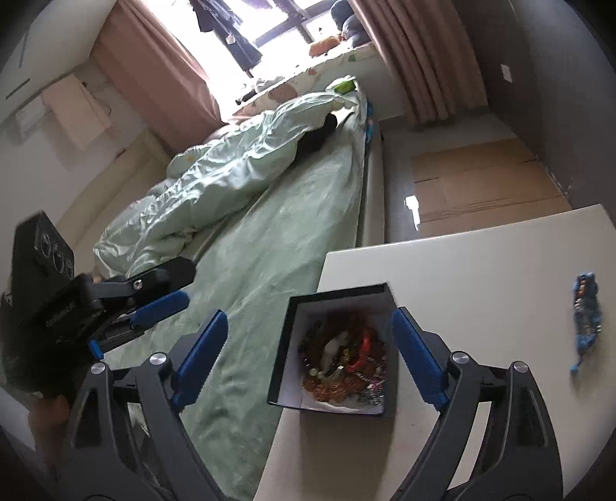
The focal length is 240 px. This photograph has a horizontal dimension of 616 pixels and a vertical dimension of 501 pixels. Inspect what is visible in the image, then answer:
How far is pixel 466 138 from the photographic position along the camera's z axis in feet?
3.391

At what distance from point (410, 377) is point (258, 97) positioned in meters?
1.938

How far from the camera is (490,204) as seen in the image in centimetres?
73.1

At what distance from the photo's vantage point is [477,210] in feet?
2.464

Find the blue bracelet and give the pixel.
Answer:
(586, 308)

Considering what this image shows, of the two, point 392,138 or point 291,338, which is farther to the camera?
point 392,138

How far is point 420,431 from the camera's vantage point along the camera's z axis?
0.145m

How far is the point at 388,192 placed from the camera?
3.597 ft

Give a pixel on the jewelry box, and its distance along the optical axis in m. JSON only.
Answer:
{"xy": [335, 305], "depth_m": 0.242}

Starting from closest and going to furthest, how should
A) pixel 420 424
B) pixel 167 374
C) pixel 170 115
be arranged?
1. pixel 167 374
2. pixel 420 424
3. pixel 170 115

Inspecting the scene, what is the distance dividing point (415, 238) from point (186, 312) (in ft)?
2.624

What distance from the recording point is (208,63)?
5.314 ft

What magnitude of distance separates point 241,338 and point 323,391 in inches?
6.86

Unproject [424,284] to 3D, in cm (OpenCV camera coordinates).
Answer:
(13.1, 4.1, 24.5)

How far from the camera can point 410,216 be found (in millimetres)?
922

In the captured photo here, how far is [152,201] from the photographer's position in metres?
1.139

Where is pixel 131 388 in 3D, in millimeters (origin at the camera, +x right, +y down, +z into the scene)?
(-62, 49, 54)

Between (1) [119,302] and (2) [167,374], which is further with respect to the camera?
(1) [119,302]
